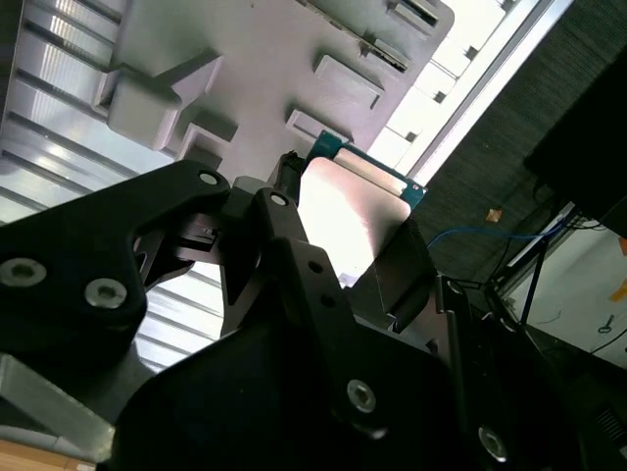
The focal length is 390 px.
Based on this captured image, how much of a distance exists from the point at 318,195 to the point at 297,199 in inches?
0.44

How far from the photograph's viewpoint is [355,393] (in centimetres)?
6.3

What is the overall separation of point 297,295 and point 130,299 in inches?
1.22

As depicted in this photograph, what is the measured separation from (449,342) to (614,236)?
142.9 cm

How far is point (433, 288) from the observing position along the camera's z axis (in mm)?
123

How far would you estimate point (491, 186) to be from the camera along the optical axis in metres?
1.266

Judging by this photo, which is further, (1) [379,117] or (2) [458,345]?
(1) [379,117]

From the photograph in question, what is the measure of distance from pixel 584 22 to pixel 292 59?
3.625 ft

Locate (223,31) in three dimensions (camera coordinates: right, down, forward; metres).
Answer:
(-0.067, -0.153, 0.292)

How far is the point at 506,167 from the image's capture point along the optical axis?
4.036 feet

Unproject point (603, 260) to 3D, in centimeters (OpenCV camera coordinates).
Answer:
(94.8, 8.8, 124.6)

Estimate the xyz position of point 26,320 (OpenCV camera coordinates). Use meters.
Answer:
(-0.042, 0.013, 0.056)

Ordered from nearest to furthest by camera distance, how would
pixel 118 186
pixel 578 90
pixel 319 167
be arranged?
pixel 118 186 → pixel 319 167 → pixel 578 90

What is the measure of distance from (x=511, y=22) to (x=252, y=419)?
344mm

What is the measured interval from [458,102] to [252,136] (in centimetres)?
17.8

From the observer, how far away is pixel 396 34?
0.292 metres

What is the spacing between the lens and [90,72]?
0.312 meters

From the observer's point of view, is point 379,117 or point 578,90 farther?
point 578,90

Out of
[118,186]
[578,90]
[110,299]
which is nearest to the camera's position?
[110,299]

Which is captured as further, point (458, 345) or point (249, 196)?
point (249, 196)

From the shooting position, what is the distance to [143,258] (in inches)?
3.51

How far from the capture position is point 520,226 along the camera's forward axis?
52.74 inches

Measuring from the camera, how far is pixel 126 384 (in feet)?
0.203
